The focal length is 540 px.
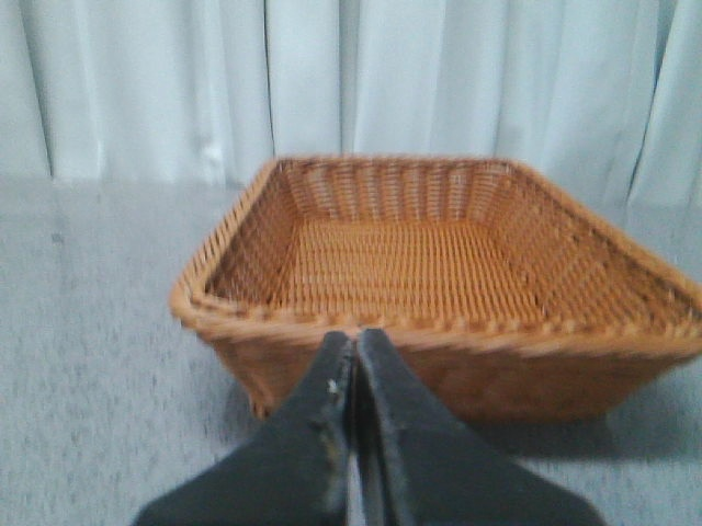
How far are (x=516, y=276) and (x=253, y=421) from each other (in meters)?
0.224

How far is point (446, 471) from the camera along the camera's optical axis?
63mm

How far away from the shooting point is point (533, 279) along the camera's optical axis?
37.6 cm

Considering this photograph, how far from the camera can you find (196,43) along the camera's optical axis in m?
0.610

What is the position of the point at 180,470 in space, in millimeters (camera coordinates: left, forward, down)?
(72, 230, 97)

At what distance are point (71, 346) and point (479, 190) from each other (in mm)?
362

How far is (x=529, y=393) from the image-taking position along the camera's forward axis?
0.786 feet

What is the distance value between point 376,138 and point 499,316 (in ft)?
1.159

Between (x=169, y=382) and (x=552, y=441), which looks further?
(x=169, y=382)

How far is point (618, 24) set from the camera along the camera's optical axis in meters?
0.570

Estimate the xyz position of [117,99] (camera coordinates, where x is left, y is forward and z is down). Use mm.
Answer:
(273, 636, -166)

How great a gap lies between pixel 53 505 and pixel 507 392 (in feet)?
0.623

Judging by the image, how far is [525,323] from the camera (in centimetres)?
21.6

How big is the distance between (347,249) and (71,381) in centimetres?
22.4

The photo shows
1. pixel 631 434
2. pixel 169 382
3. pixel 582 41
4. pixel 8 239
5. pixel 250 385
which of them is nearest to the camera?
pixel 250 385

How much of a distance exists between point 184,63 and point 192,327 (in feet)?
1.597

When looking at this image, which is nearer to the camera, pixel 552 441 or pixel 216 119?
pixel 552 441

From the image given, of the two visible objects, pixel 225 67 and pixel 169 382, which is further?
pixel 225 67

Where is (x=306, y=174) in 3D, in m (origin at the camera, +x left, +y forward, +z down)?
(0.043, 0.510, -0.063)

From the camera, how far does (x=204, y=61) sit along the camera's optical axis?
61.5 cm

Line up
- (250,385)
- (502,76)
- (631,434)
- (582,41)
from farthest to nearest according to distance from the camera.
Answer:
(502,76), (582,41), (631,434), (250,385)

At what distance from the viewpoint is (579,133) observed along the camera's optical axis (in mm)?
615

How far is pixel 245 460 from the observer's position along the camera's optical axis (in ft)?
0.203
